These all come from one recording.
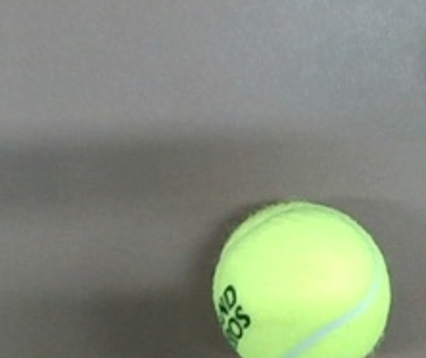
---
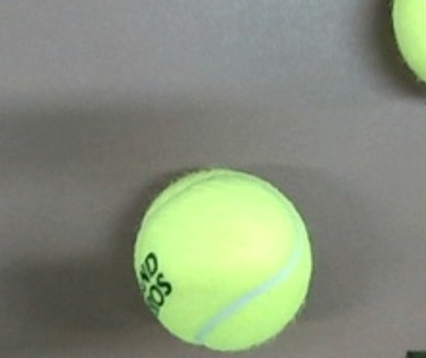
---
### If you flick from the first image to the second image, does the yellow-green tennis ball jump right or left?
Left

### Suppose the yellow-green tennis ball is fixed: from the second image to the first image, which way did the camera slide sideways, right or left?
Left

